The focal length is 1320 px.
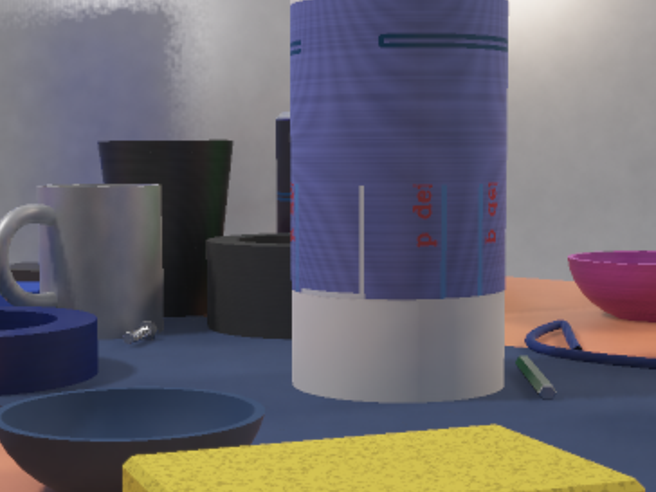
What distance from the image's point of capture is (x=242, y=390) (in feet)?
1.758

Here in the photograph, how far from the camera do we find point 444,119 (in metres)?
0.504

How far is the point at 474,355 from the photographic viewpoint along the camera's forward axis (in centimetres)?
51.8

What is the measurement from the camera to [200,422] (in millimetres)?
409

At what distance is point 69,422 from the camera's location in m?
0.406

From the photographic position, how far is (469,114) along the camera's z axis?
20.03 inches

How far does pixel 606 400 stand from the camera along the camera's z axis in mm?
513

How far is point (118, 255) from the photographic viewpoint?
678 mm

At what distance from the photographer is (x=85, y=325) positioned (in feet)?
1.826
